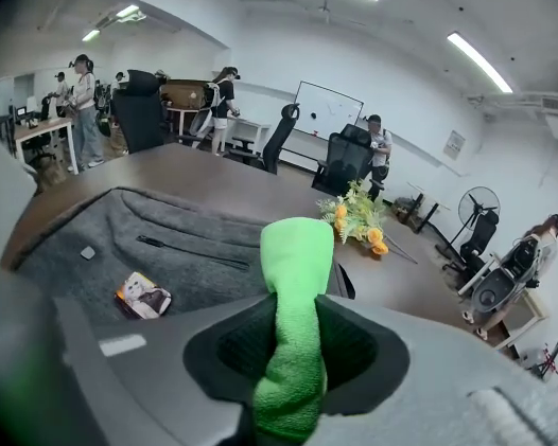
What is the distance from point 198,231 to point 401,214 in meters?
3.65

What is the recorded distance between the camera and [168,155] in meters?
0.56

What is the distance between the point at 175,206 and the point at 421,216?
14.059ft

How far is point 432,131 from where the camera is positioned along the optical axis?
202.7cm

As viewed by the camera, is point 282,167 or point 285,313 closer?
point 285,313

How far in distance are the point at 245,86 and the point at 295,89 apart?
1.05 meters

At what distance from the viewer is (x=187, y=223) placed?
0.23 m

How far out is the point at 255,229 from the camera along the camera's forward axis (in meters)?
0.24

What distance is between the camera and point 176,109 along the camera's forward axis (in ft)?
8.59

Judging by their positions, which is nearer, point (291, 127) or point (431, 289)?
point (431, 289)

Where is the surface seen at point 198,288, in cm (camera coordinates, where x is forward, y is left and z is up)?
(16.4, 8.9, -7.2)

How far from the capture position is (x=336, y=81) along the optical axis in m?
2.17

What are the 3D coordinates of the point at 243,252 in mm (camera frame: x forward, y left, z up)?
(210, 47, -39)

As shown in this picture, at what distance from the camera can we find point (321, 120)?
2510 millimetres

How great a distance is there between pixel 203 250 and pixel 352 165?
1.72 meters

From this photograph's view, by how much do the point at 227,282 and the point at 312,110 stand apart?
10.416 feet

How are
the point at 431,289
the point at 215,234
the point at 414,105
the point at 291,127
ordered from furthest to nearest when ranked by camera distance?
the point at 414,105 → the point at 291,127 → the point at 431,289 → the point at 215,234

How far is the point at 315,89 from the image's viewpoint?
225.6 centimetres

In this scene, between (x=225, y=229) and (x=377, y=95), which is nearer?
(x=225, y=229)

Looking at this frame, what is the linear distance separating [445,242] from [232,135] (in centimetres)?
521.1

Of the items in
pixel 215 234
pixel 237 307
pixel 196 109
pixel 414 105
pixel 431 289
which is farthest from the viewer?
pixel 196 109

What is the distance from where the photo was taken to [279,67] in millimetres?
2273

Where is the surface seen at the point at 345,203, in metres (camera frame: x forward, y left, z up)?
(0.452, -0.199, 0.057)
